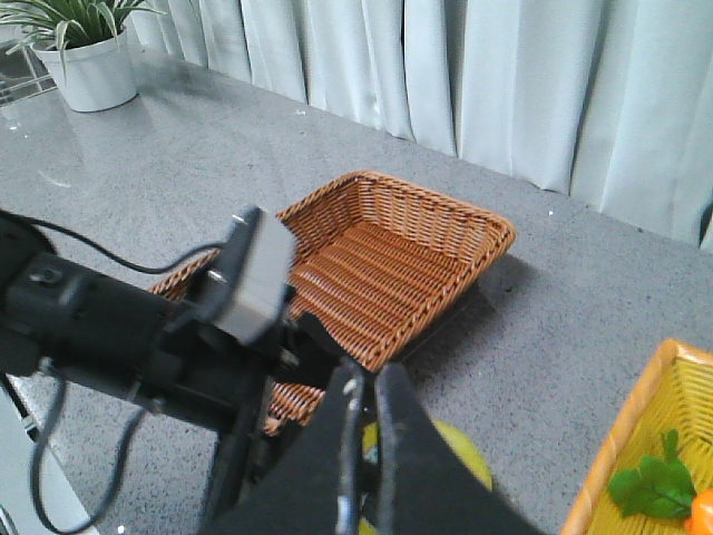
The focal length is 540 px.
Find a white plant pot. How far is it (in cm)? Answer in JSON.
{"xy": [100, 83], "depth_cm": 108.3}
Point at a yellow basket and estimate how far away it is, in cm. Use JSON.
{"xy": [672, 396], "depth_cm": 41.3}
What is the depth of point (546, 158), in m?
0.701
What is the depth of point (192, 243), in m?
0.715
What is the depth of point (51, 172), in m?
0.922
